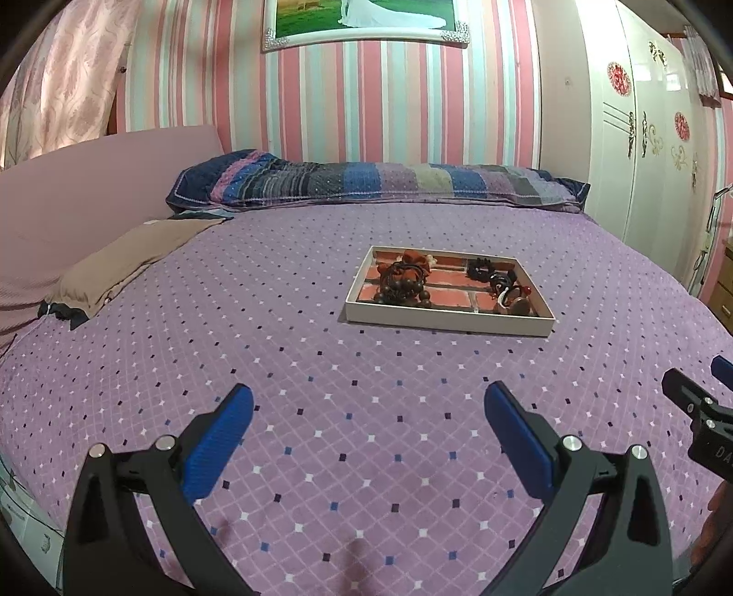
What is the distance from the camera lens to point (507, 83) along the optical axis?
1.292 metres

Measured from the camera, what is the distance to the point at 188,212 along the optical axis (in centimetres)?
116.3

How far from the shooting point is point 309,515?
0.187 meters

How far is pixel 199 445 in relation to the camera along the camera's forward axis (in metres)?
0.065

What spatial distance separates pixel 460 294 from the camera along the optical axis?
19.56 inches

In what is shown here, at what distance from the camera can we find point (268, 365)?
34.4 centimetres

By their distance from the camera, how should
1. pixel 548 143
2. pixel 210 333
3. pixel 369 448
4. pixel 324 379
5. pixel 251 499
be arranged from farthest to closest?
pixel 548 143 → pixel 210 333 → pixel 324 379 → pixel 369 448 → pixel 251 499

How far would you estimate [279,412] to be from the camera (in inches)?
11.07

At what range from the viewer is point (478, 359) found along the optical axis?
1.137ft

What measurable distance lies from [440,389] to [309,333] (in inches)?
8.09

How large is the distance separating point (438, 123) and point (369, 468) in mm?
1882

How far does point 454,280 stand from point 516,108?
1728mm

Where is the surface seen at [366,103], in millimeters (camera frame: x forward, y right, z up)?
(1482, 0, 1254)

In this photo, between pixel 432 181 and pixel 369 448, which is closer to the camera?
pixel 369 448

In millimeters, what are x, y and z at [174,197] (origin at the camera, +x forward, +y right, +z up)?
(1139, -993, 530)

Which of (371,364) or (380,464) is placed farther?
(371,364)

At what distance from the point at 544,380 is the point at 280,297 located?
1.471 ft
